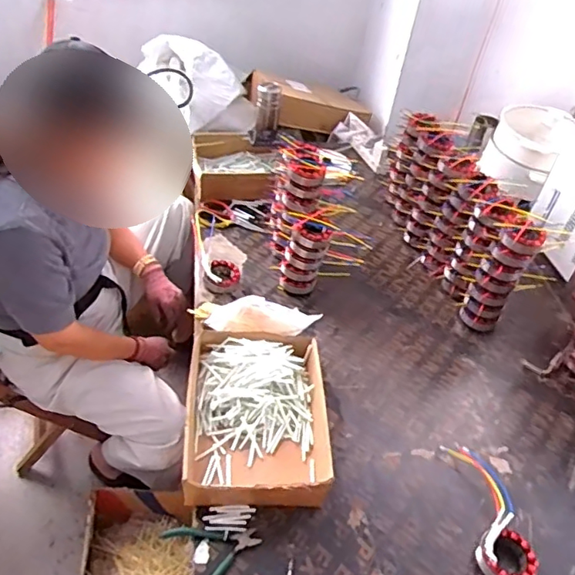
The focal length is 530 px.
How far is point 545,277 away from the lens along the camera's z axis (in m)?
1.32

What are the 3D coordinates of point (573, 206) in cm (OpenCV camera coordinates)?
(69.4, -19.6, 132.2)

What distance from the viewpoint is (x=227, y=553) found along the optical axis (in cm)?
82.5

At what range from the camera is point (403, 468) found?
97.4 cm

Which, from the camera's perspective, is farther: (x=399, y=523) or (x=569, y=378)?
(x=569, y=378)

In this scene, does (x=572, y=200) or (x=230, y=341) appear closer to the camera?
(x=230, y=341)

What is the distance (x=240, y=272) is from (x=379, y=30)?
49.59 inches

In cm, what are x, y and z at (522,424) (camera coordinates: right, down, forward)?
(47.0, 27.5, 108.2)

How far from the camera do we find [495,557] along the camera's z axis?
33.25 inches

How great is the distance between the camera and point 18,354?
3.714ft

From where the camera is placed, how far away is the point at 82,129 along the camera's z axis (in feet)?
3.37

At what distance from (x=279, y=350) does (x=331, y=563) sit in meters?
0.39

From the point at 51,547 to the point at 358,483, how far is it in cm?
91.1

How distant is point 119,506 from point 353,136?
4.321 ft

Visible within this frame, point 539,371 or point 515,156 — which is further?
point 515,156

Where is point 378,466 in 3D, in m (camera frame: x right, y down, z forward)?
(0.165, 0.325, 0.970)

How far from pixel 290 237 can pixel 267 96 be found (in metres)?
0.58

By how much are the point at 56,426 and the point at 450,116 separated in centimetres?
155.2

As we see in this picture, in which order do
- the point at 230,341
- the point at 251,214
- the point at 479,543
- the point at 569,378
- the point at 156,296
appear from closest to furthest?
the point at 479,543
the point at 230,341
the point at 569,378
the point at 156,296
the point at 251,214

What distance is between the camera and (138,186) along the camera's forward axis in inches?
49.59

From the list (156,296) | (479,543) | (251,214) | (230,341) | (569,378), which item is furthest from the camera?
(251,214)

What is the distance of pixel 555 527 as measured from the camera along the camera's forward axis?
932mm

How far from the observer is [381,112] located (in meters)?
1.92
